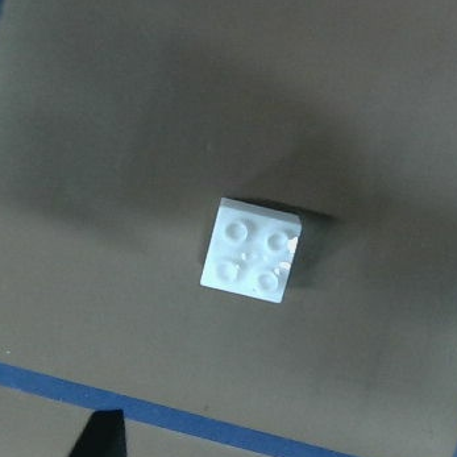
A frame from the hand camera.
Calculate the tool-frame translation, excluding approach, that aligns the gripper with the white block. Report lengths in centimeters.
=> left 1.7 centimeters / up 3.5 centimeters
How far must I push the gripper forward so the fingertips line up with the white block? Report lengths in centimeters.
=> 7.7 centimeters
